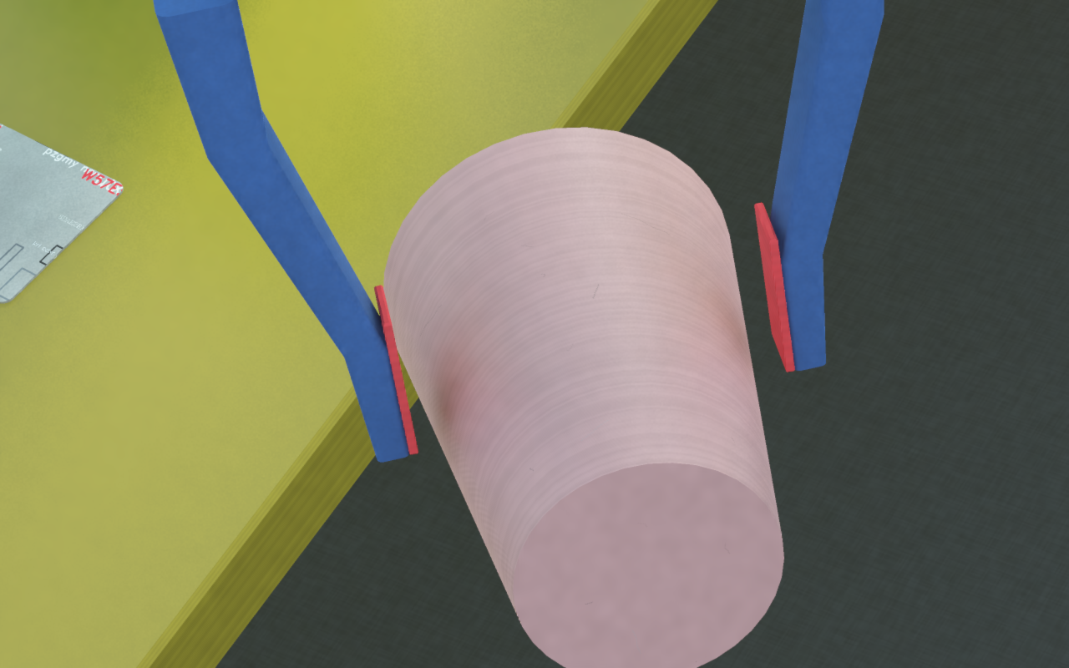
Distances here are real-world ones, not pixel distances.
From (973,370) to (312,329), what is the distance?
875 mm

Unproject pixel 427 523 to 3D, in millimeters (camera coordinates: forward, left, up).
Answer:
(1903, 53, -94)

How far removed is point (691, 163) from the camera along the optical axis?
2.04m

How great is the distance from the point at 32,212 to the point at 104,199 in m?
0.02

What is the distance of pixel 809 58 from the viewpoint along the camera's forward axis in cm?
70.0

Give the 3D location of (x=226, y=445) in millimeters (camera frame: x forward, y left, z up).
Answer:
(1058, 85, -31)

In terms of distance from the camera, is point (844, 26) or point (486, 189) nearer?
point (844, 26)

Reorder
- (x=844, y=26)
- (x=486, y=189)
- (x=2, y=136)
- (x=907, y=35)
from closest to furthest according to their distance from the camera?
(x=844, y=26), (x=486, y=189), (x=2, y=136), (x=907, y=35)

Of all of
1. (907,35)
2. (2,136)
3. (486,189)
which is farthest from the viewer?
(907,35)

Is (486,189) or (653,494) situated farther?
(486,189)

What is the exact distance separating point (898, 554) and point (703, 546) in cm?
115.3

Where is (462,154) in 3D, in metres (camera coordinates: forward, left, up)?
(1.118, 0.021, 0.053)

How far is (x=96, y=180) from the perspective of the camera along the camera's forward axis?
1.14 m

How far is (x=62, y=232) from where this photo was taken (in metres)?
1.12

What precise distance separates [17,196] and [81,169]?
0.067 feet

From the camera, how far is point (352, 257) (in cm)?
109.8

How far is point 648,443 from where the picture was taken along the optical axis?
69.0cm

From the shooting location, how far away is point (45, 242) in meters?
1.12

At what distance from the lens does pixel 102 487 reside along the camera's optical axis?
1.06m

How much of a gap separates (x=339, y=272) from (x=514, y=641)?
3.783ft

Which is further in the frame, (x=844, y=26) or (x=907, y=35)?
(x=907, y=35)

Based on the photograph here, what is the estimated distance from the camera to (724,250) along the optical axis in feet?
2.50

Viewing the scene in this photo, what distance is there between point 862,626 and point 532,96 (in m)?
0.73
